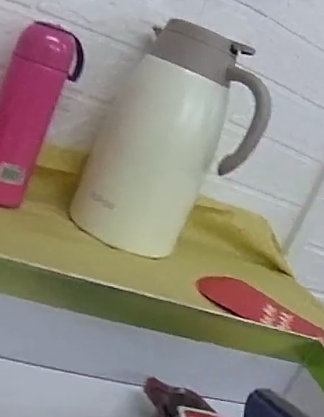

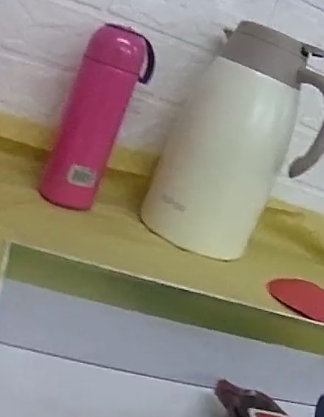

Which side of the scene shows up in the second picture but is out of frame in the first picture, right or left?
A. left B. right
A. left
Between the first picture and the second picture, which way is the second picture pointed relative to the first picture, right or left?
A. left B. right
A. left
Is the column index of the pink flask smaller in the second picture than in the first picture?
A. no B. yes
A. no
